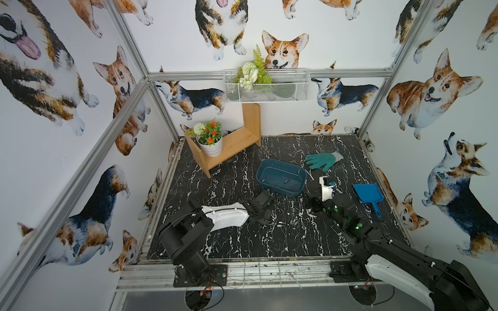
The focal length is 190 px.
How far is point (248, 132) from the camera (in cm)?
117.5
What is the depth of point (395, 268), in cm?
57.6
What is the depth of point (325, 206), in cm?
72.2
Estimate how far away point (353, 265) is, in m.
0.669
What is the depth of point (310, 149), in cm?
117.4
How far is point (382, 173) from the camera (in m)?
1.085
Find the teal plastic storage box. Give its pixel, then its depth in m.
(282, 177), 1.053 m
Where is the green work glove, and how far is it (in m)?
(315, 161), 1.098 m
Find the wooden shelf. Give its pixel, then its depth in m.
(235, 142), 1.138 m
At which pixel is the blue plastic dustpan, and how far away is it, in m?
(368, 193), 0.978 m
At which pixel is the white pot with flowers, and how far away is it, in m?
(209, 136), 0.941 m
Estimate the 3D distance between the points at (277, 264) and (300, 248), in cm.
11.6
